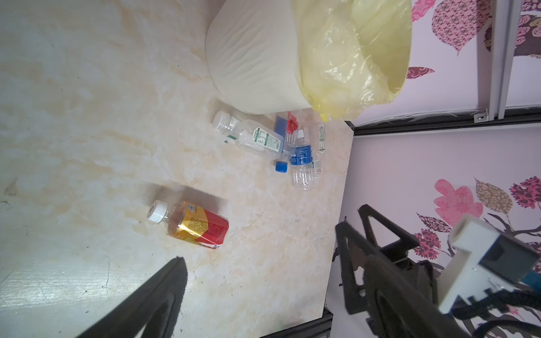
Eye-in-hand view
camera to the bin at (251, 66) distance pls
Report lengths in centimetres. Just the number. 29.5
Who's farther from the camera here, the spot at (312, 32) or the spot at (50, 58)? spot at (50, 58)
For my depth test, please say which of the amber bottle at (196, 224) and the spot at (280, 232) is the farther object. spot at (280, 232)
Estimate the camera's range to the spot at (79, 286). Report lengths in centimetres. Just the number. 26.7
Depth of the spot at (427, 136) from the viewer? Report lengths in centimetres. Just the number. 70.3
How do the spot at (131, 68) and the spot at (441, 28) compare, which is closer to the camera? spot at (131, 68)
